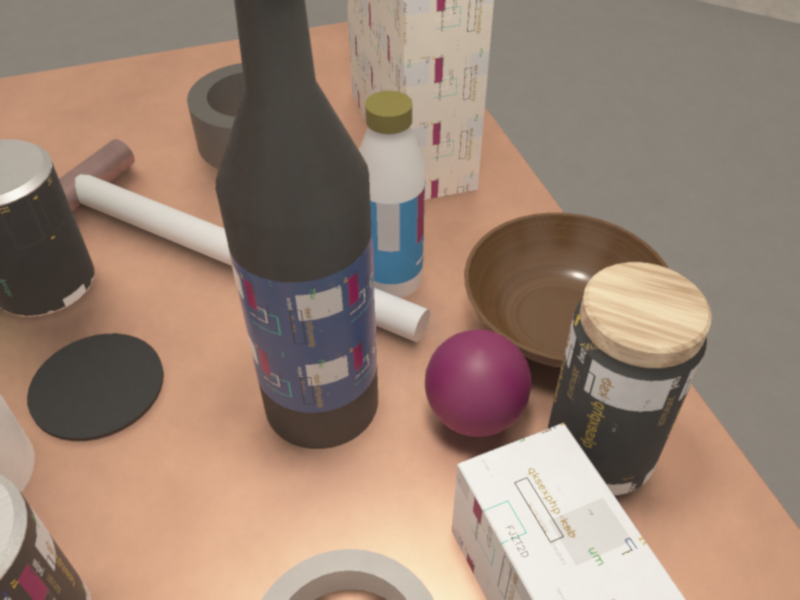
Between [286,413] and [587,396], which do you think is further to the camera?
[286,413]

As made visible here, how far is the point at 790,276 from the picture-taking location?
5.343 feet

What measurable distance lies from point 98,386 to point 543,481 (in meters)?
0.31

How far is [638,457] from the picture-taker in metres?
0.44

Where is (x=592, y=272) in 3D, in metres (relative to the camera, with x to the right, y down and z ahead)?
(0.145, -0.021, 0.586)

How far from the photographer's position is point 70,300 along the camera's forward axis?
0.57 metres

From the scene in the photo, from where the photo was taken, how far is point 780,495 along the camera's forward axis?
50.31 inches

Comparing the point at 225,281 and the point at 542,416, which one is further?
the point at 225,281

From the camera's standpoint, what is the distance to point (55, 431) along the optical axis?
1.638 ft

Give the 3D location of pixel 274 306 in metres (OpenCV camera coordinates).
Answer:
(-0.065, 0.003, 0.400)

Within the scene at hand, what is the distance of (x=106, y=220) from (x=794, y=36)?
232.0 centimetres

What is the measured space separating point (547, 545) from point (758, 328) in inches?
52.10

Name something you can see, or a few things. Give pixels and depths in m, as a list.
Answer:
- bottle [395,192]: 0.512 m
- jar [630,368]: 0.385 m

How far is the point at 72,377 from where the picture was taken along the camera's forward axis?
0.53 m

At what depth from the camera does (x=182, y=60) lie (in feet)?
2.71

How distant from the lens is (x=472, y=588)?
0.43 metres

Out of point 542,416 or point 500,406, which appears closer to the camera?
point 500,406

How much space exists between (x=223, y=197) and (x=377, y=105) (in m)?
0.16
